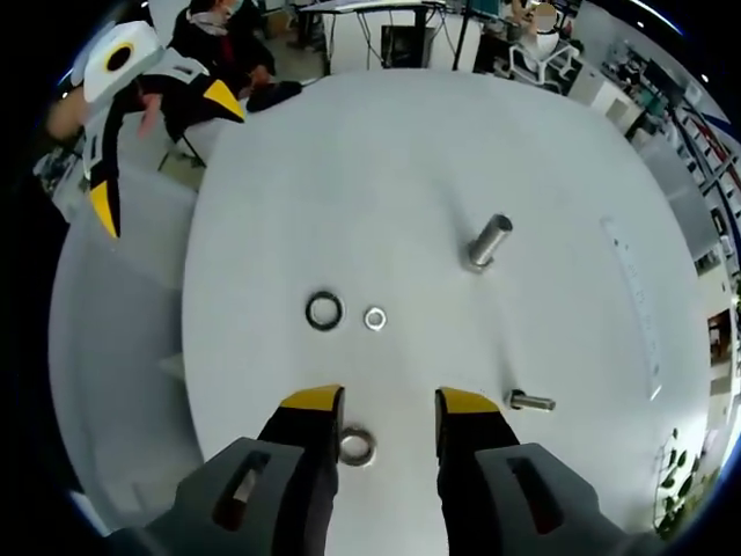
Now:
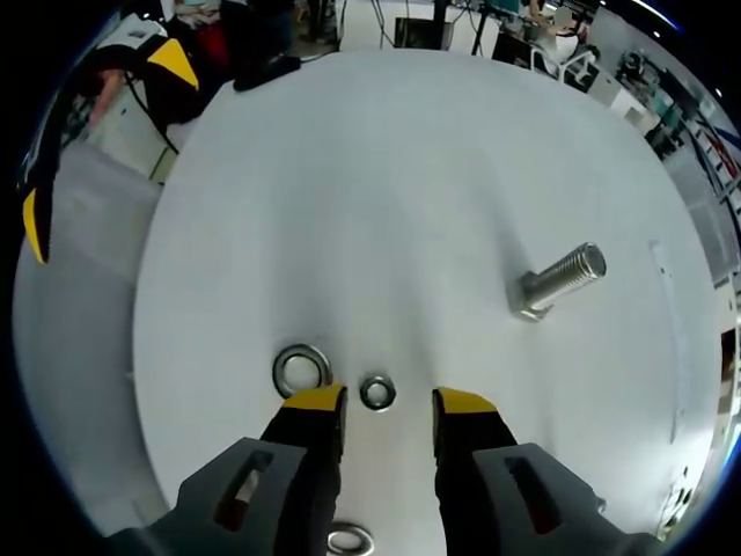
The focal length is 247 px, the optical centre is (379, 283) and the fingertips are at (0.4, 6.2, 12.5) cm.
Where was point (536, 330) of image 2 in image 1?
[481, 280]
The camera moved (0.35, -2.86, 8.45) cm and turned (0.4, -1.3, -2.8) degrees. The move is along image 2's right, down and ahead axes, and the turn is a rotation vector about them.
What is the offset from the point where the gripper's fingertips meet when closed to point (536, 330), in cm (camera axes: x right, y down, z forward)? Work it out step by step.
Same point in image 1: (481, 280)
Lens distortion: too large to triangulate
Depth ≈ 13.1 cm
Right of the camera ≈ 9.9 cm
Down from the camera ≈ 3.0 cm
From the fingertips = (right, down, depth) − fingertips = (9.9, 3.0, 13.1) − (0.4, 6.2, 12.5) = (9.5, -3.2, 0.6) cm
Would the fingertips close on that exact spot? no
